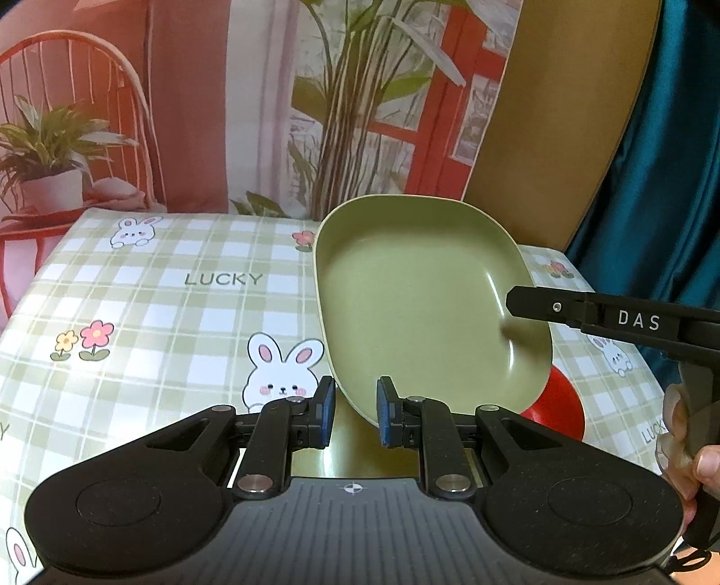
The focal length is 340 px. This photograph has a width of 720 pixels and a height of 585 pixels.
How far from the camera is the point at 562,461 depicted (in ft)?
0.192

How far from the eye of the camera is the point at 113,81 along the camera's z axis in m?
0.294

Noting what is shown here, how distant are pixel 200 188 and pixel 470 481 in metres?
0.549

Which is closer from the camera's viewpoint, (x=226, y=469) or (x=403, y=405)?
(x=226, y=469)

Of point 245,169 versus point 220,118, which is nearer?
point 220,118

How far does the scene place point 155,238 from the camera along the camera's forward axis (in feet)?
1.333

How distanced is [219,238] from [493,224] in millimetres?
357

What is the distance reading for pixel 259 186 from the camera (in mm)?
500

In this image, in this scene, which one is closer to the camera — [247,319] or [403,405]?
[403,405]

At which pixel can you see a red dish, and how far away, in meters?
[558,405], 0.276 meters

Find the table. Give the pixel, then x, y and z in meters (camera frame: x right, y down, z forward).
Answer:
[179, 315], at (-0.183, 0.015, 0.322)

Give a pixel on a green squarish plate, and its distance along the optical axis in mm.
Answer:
(418, 305), 203 mm

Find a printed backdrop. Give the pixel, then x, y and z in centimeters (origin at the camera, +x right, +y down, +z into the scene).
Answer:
(270,113), at (-11.5, -26.4, 40.7)

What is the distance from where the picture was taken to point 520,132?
1.575 feet

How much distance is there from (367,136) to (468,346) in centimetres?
37.7

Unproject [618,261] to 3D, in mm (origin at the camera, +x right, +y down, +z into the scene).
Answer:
(542, -83, 522)

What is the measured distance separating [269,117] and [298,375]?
1.156 feet

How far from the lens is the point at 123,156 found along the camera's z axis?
1.294 feet

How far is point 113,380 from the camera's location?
248 millimetres

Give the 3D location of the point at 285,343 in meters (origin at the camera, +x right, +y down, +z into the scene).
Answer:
(-0.067, 0.041, 0.326)

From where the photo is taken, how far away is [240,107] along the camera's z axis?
391 millimetres
